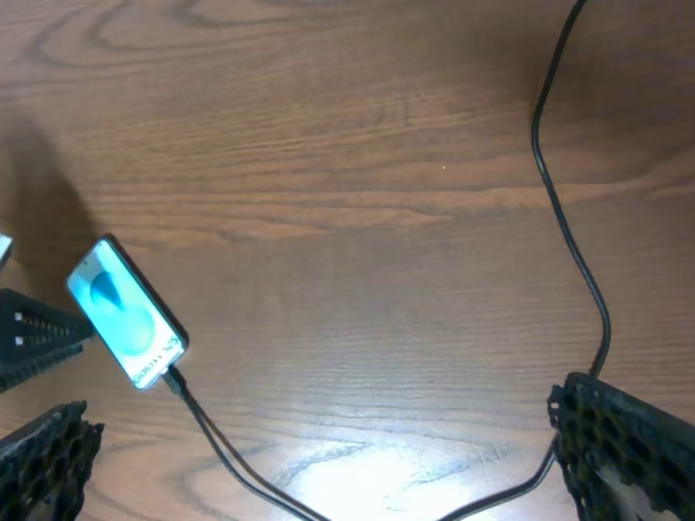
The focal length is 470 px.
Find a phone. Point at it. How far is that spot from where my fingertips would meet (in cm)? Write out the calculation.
Where the fingertips would meet: at (302, 430), depth ≈ 9.5 cm
Phone: at (142, 333), depth ≈ 44.9 cm
Forward = object depth - fingertip depth = 44.9 - 9.5 = 35.4 cm
Right of the fingertips ≈ -15.4 cm
Down from the fingertips ≈ 3.8 cm
Straight-line distance = sqrt(forward^2 + right^2 + down^2) = sqrt(35.4^2 + (-15.4)^2 + 3.8^2) = 38.8 cm
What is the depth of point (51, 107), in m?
0.52
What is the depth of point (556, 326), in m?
0.35
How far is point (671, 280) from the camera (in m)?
0.33
